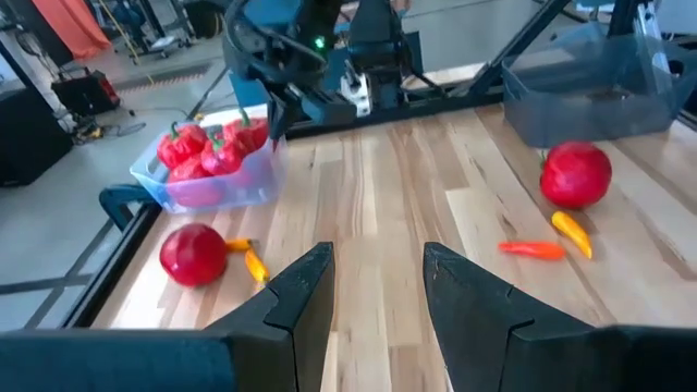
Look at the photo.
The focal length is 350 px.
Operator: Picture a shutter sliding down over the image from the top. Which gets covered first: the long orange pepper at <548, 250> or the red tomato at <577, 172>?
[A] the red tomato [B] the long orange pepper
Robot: A
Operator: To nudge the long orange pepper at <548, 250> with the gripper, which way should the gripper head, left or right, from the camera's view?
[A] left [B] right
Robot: B
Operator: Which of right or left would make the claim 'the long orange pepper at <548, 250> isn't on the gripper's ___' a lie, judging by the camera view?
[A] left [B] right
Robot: B
